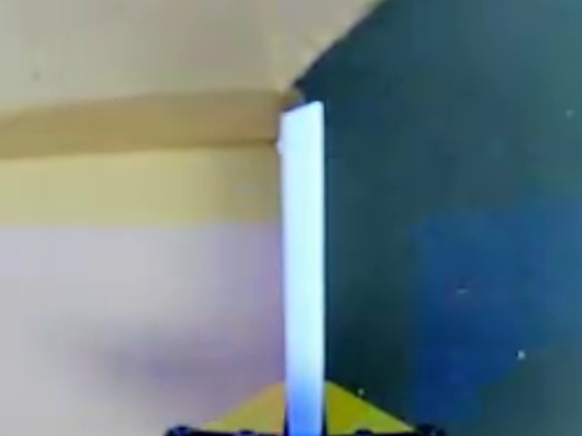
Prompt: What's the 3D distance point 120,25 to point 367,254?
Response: 9cm

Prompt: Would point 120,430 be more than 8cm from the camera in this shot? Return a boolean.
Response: True

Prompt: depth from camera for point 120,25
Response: 11cm

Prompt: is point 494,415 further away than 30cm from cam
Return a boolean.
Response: False

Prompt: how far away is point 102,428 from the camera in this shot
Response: 11cm

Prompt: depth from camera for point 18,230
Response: 11cm

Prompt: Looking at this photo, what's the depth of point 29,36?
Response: 11cm

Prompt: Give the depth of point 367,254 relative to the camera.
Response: 11cm

